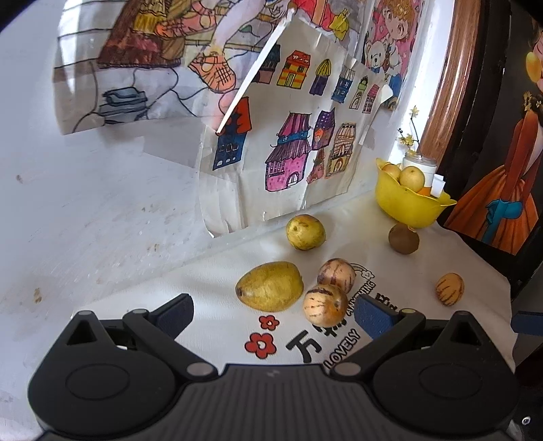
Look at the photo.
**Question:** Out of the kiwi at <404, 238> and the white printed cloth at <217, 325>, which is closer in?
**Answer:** the white printed cloth

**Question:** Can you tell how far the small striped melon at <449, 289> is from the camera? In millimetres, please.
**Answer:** 322 millimetres

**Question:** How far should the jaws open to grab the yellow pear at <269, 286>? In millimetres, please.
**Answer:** 69 millimetres

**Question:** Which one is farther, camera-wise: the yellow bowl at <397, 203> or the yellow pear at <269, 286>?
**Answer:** the yellow bowl

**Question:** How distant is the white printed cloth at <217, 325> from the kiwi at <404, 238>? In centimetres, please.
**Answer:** 35.1 centimetres

